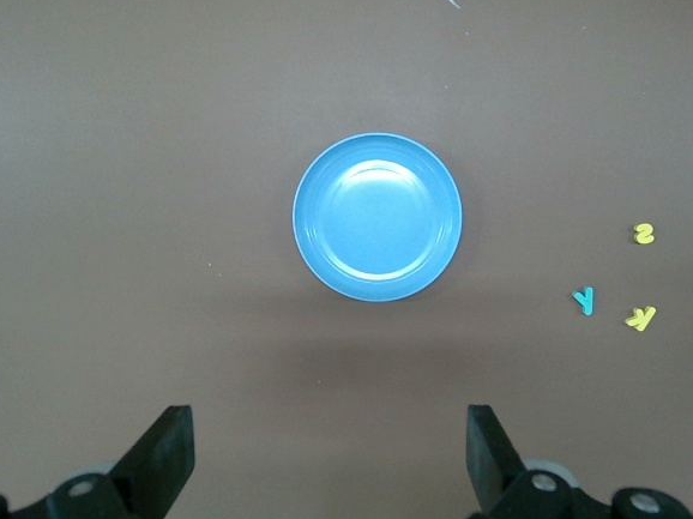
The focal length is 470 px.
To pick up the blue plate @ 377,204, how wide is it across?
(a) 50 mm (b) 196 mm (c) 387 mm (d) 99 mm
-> (b) 196 mm
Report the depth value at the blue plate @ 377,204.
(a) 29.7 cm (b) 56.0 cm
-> (b) 56.0 cm
